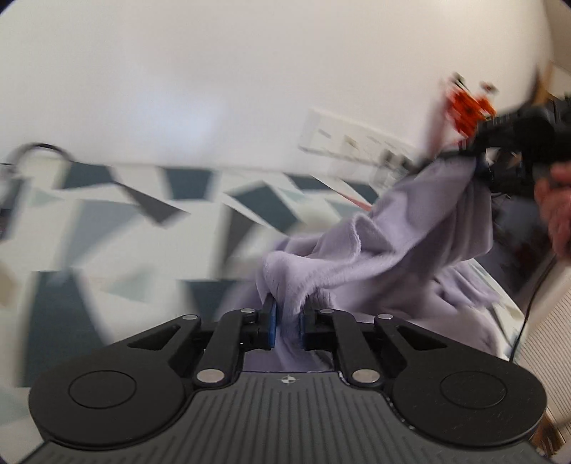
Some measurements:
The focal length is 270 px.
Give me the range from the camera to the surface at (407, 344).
7.0 cm
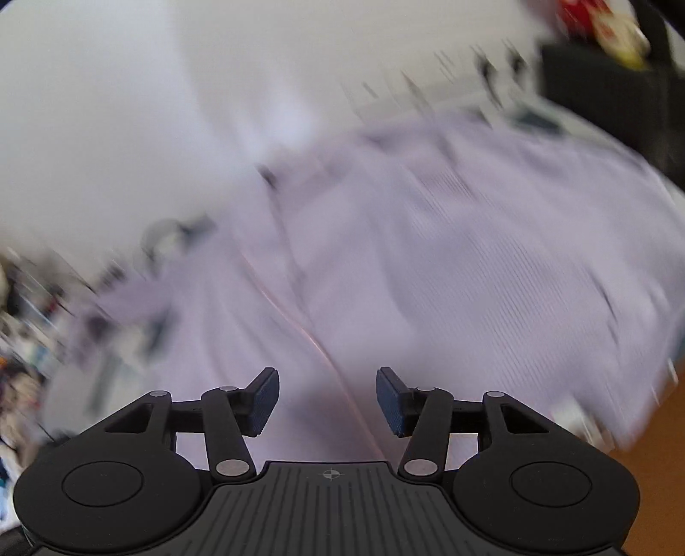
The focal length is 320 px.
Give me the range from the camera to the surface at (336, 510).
4.6 cm
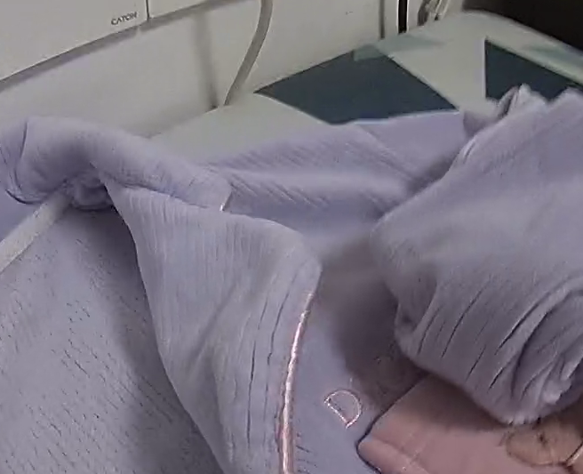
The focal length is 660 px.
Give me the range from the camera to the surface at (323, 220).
26.3 cm
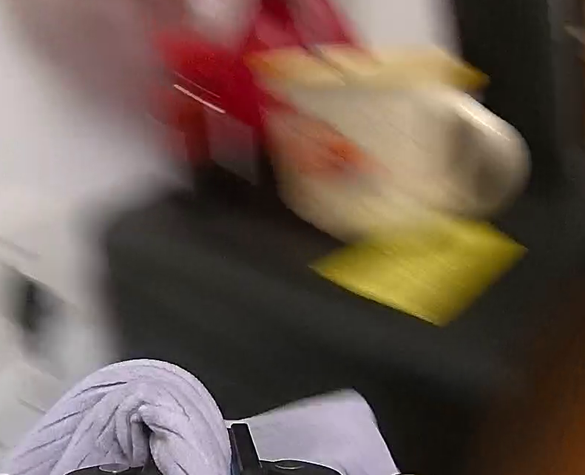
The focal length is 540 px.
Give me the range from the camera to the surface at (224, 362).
28.4 cm
